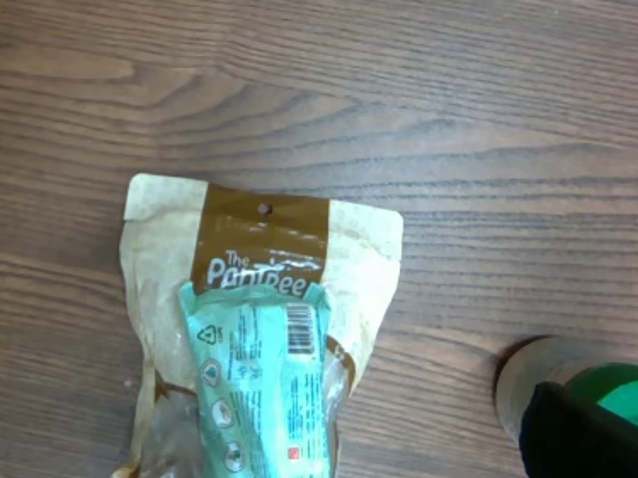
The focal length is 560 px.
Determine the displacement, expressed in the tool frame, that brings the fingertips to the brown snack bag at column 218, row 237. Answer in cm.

Left 1.7 centimeters; down 6.8 centimeters; forward 18.6 centimeters.

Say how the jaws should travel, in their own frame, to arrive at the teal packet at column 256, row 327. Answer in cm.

Right 0.2 centimeters; down 9.5 centimeters; forward 14.4 centimeters.

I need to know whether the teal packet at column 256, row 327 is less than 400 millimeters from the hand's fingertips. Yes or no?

Yes.

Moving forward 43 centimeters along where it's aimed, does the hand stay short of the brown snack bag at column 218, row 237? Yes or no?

No.

